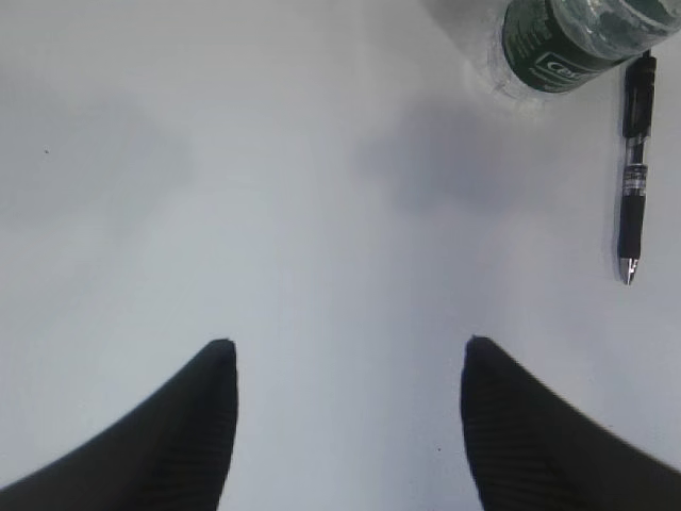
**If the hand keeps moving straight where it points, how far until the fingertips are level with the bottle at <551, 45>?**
16.9 centimeters.

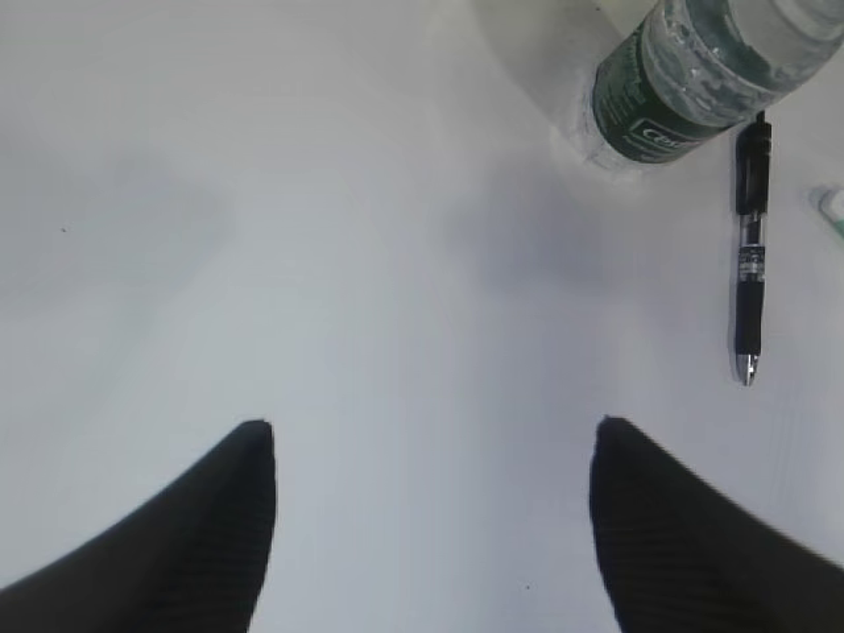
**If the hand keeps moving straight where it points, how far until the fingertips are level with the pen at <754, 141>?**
25.1 centimeters.

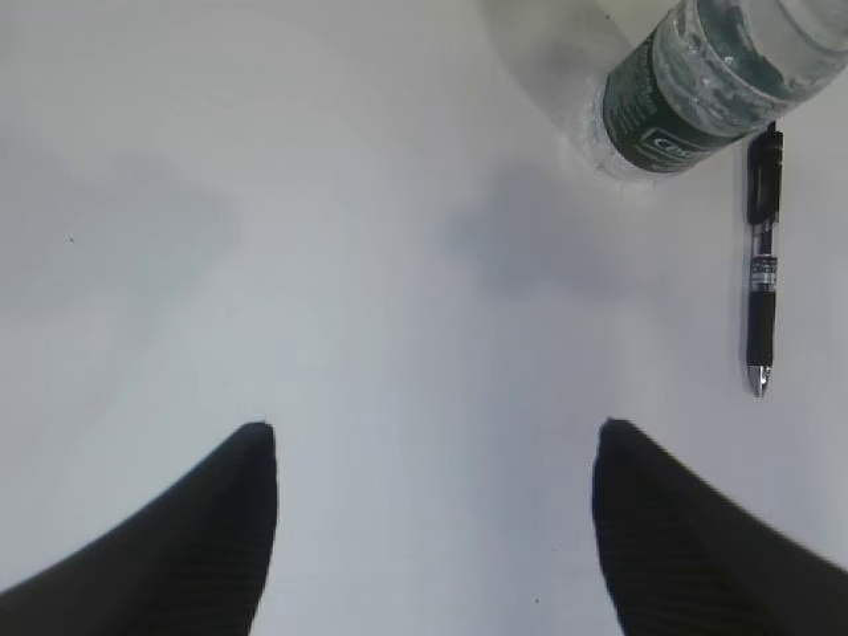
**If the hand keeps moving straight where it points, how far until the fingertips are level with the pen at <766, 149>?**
24.9 centimeters.

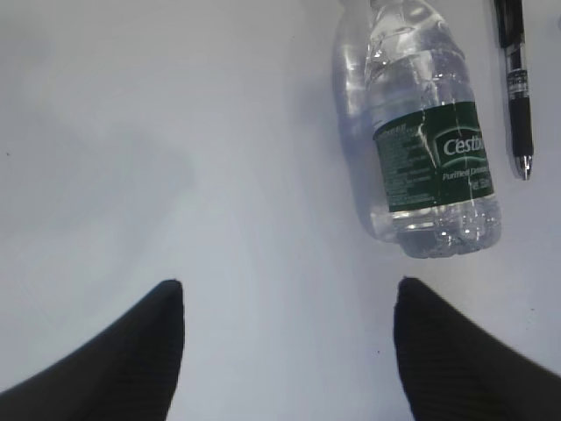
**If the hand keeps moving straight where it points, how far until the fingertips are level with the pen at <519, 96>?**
19.2 centimeters.

